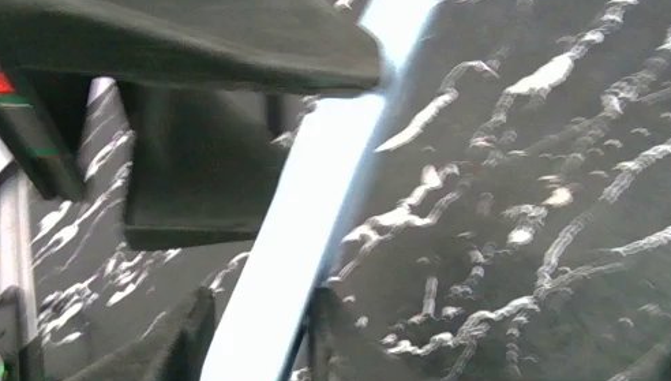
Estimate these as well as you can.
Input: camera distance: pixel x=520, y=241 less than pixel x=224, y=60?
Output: Nope
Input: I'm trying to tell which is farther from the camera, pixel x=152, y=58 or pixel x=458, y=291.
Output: Pixel x=458, y=291, I'd say.
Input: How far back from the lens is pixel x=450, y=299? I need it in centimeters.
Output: It's 25.0 cm away.
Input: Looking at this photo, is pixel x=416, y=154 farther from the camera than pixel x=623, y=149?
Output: Yep
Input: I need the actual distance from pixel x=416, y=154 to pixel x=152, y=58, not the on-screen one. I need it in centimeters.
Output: My estimate is 20.1 cm.
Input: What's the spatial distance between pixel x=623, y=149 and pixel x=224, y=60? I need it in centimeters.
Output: About 18.6 cm apart.
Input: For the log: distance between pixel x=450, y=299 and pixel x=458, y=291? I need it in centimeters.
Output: Best guess: 0.5 cm.
